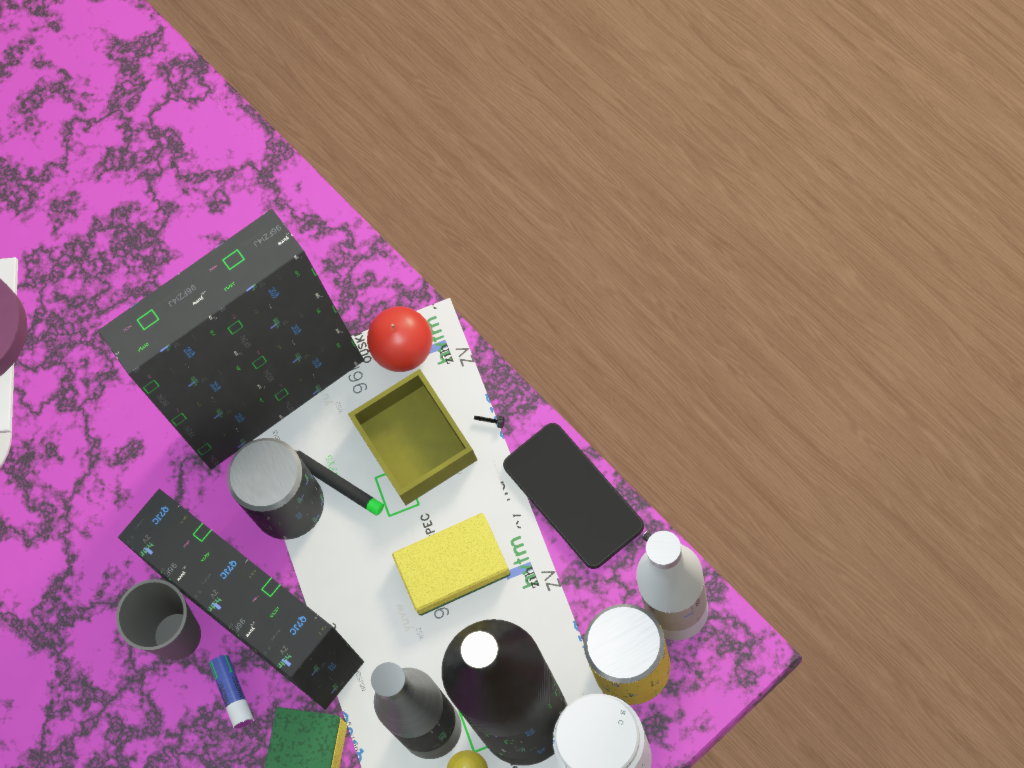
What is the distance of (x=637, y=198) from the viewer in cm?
317.5

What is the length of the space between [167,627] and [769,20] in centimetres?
157.2

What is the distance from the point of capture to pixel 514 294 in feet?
10.328

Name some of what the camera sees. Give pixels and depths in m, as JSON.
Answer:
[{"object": "bottle", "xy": [504, 690], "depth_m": 1.783}, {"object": "box", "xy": [235, 340], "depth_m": 1.969}]

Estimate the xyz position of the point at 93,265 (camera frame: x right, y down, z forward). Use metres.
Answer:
(-0.445, -0.126, 2.259)

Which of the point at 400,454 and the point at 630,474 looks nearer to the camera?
the point at 400,454

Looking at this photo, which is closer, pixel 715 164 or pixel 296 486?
pixel 296 486

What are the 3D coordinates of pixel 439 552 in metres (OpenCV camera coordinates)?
(-0.071, 0.165, 2.077)

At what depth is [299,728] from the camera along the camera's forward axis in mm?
2021

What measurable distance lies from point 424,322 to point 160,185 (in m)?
0.356

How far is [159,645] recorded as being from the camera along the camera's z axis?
6.604ft

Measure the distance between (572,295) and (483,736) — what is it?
1.311 m

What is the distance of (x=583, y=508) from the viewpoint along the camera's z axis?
6.862ft

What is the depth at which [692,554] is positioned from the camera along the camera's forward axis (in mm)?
1921

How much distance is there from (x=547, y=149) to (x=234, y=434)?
121.1cm

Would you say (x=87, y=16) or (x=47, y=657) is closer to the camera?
(x=47, y=657)

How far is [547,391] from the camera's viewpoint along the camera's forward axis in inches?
121.66

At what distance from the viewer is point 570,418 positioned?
3072 mm
